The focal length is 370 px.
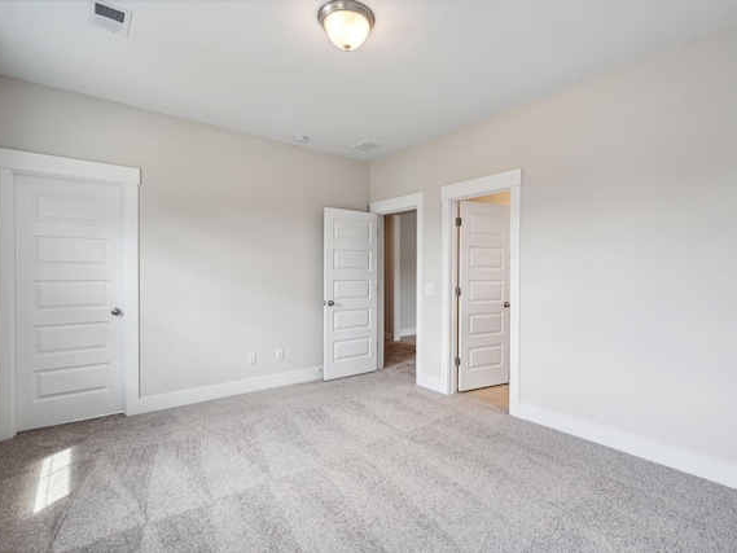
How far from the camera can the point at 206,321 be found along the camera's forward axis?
3834 millimetres

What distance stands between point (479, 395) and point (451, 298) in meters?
1.07

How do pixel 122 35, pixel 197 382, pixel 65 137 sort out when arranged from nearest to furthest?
1. pixel 122 35
2. pixel 65 137
3. pixel 197 382

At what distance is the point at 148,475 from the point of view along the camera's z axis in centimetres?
244

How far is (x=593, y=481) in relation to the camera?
2.26m

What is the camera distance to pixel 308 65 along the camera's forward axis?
268 cm

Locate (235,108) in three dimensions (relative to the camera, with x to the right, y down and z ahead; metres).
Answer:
(-1.20, -1.53, 3.41)

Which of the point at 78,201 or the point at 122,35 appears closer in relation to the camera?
the point at 122,35

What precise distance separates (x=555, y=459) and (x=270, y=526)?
1.91m

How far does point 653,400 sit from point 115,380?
4378mm

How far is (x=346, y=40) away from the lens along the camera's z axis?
2.15 metres

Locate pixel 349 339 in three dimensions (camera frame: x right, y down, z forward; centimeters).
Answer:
(-23, 80, 465)

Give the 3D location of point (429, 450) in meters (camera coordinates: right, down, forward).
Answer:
(0.46, 1.28, 2.71)

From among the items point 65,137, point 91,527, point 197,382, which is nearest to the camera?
point 91,527

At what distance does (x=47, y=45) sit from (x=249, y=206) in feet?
6.21

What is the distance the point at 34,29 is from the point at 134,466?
2853mm

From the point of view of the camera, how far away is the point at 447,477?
2.34 meters

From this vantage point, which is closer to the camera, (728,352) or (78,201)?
(728,352)

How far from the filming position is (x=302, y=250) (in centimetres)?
446

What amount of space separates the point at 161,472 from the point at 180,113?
9.96ft

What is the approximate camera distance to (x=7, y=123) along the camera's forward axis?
298 centimetres

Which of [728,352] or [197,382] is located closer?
[728,352]

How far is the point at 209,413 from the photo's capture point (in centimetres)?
348
